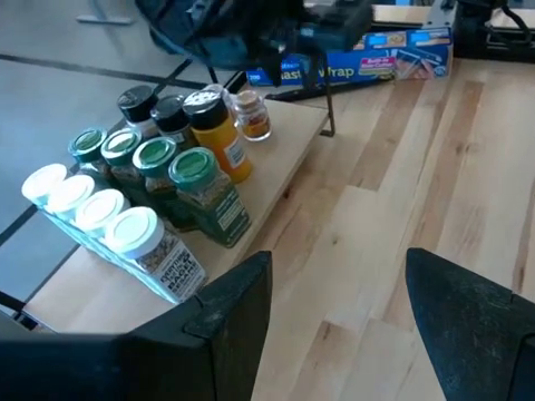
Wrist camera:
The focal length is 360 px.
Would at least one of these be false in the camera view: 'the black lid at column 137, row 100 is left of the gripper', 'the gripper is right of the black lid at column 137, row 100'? No
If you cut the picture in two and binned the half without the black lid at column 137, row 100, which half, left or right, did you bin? Right
